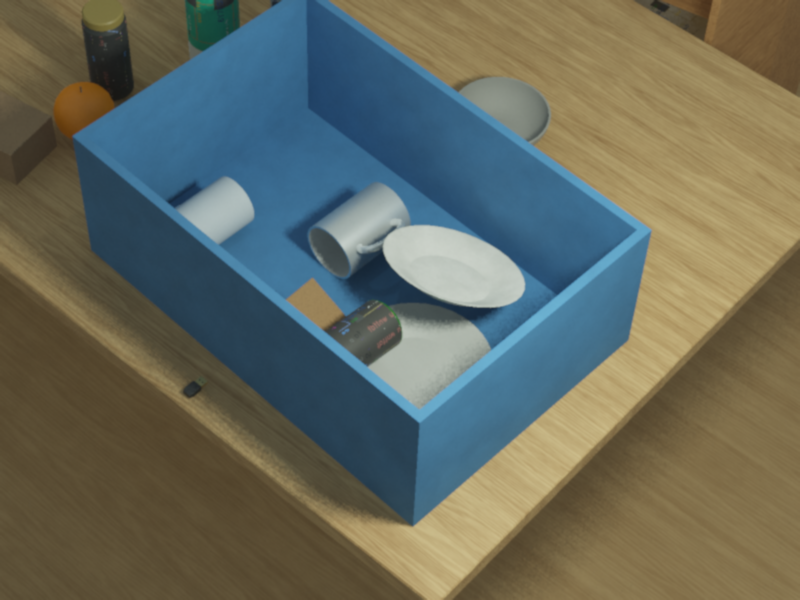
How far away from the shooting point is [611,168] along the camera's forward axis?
8.300ft

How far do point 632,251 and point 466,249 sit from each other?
27.7 centimetres

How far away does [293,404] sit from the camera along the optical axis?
7.262 ft

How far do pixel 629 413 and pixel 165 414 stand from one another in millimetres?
1150

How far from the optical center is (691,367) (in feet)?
10.787

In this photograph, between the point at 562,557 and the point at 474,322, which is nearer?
the point at 474,322

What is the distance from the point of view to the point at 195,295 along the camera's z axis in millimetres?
2243

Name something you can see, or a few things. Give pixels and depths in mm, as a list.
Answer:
- plate (453,266): 2335 mm
- jar (107,47): 2494 mm

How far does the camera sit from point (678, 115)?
8.521 ft

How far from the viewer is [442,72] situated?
8.655 feet

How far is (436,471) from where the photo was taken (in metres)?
2.112

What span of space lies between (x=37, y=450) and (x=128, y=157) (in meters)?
0.962

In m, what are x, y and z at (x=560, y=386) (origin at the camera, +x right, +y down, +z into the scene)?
(0.200, 0.108, 2.255)

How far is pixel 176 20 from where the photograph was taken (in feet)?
8.827

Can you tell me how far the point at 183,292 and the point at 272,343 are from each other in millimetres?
173

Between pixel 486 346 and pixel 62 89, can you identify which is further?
pixel 62 89

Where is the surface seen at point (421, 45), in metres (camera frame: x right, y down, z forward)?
(0.032, -0.376, 2.672)

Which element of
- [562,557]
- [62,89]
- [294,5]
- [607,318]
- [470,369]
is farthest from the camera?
[562,557]
